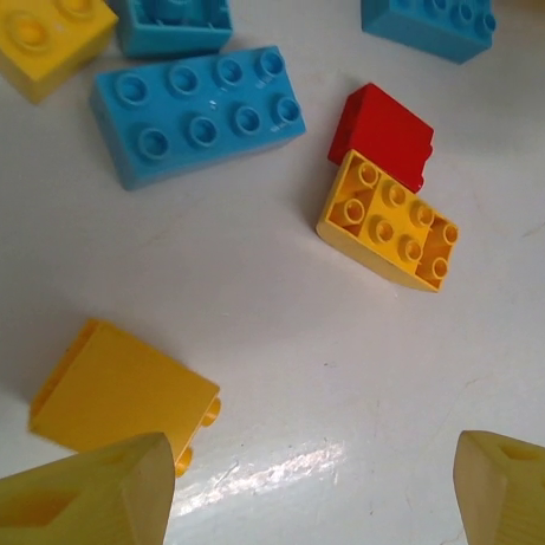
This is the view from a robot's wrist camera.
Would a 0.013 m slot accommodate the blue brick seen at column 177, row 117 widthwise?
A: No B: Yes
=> A
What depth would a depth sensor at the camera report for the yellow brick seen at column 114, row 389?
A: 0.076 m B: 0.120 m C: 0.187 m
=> B
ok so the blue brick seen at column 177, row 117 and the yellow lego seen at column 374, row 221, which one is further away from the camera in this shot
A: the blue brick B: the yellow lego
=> B
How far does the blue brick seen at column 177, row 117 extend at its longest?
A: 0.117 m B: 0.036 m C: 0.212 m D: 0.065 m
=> D
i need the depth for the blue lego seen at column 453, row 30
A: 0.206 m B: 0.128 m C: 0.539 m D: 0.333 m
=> A
